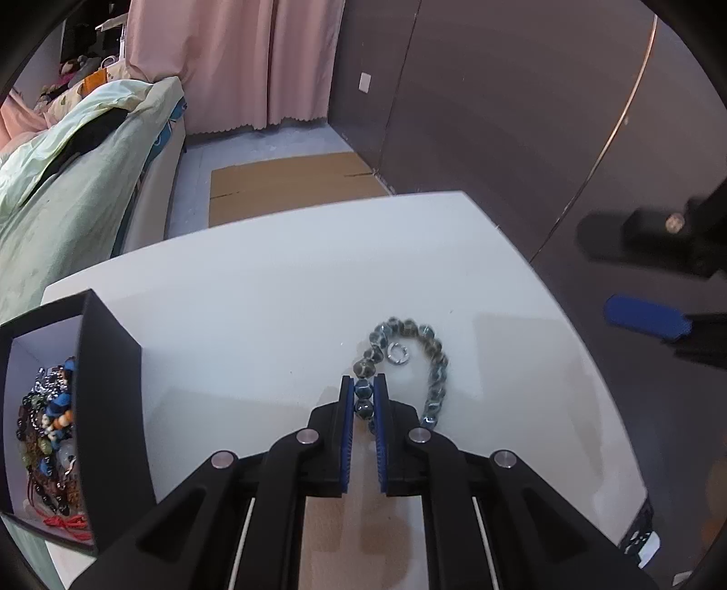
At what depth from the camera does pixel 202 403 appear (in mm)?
124

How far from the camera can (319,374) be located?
14.5cm

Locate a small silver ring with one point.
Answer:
[398,354]

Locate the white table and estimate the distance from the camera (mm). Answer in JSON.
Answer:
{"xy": [273, 309], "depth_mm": 162}

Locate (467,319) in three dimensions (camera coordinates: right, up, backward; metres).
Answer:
(0.069, -0.006, -0.179)

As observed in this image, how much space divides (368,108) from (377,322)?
3.958 feet

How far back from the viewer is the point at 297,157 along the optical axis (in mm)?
1123

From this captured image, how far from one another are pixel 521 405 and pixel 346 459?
0.131 metres

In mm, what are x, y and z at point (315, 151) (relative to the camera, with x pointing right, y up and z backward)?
(-237, 770, -1178)

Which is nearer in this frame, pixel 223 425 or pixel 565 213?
pixel 223 425

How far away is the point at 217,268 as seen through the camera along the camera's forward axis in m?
0.172

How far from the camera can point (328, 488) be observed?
0.065 metres

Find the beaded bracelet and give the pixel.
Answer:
(434, 359)

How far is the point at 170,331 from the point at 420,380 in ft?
0.500

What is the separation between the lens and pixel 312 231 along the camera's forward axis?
203 millimetres

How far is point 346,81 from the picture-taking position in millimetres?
1052

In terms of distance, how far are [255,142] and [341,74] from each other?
59.1 cm

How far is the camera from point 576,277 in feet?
1.505

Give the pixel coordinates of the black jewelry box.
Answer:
(112,377)

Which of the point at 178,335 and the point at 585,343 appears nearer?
the point at 178,335

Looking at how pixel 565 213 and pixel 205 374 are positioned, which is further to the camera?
pixel 565 213
